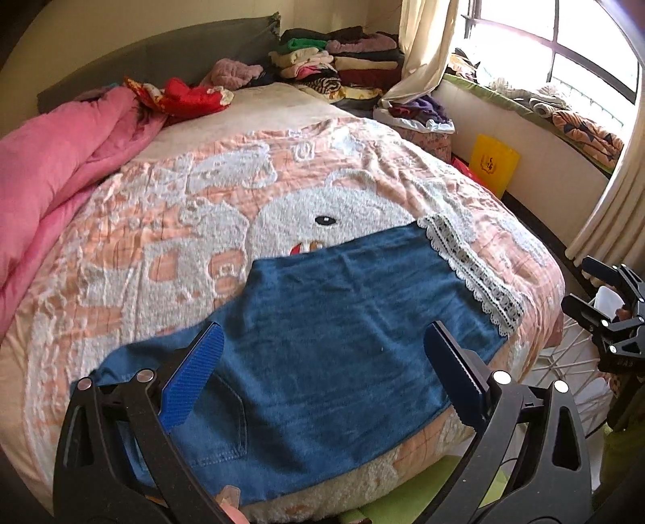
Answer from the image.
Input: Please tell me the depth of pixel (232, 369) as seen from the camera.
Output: It's 200 millimetres away.
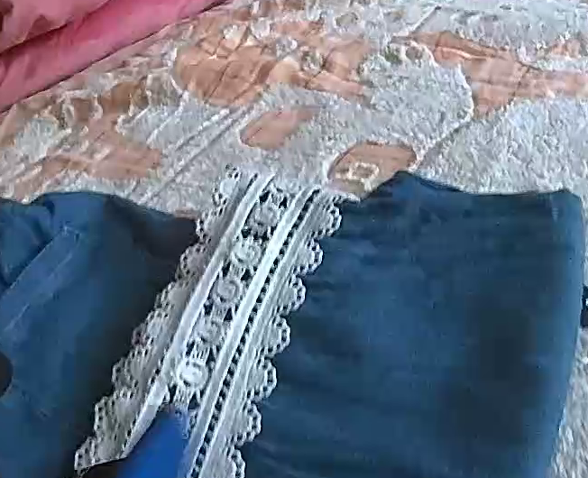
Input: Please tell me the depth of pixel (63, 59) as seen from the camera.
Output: It's 644 millimetres away.
